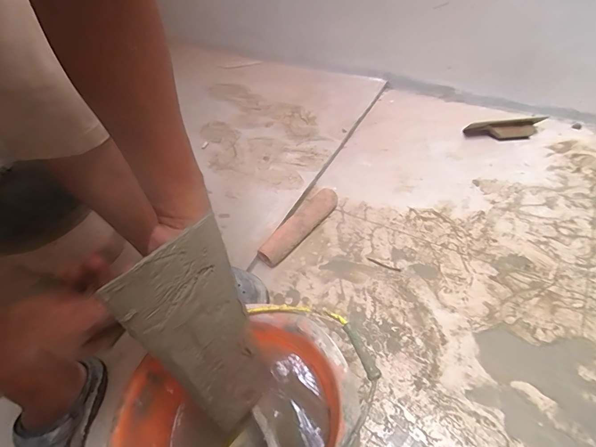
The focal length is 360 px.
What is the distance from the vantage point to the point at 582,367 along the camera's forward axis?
593 mm

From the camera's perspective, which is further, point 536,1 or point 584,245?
point 536,1

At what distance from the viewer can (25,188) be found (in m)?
0.758

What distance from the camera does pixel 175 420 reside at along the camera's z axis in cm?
49.7

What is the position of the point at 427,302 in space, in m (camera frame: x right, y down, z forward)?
(0.246, 0.150, 0.682)

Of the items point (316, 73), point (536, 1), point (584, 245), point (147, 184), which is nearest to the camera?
point (147, 184)

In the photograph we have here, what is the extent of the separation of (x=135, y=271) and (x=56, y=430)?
403 mm

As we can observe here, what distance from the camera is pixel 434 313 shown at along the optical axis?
0.668 metres

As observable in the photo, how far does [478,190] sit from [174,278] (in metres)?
0.759

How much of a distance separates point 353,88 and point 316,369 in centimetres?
87.7

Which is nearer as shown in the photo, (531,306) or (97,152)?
(97,152)

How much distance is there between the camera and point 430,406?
57.5 centimetres

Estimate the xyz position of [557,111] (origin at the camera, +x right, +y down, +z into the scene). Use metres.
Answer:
(0.724, -0.314, 0.999)

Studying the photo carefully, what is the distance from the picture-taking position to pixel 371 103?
106.6 centimetres

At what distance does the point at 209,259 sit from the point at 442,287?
1.708ft

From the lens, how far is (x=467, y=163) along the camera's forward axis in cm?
90.7

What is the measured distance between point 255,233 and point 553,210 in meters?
0.662

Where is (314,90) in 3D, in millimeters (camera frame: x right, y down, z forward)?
(53, -421, 1130)

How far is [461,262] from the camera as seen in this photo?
2.388ft

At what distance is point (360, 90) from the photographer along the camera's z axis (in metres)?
1.096

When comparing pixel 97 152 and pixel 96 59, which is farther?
pixel 97 152

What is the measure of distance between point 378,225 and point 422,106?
46.8cm

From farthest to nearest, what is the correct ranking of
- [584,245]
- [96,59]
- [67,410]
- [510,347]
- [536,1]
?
1. [536,1]
2. [584,245]
3. [510,347]
4. [67,410]
5. [96,59]
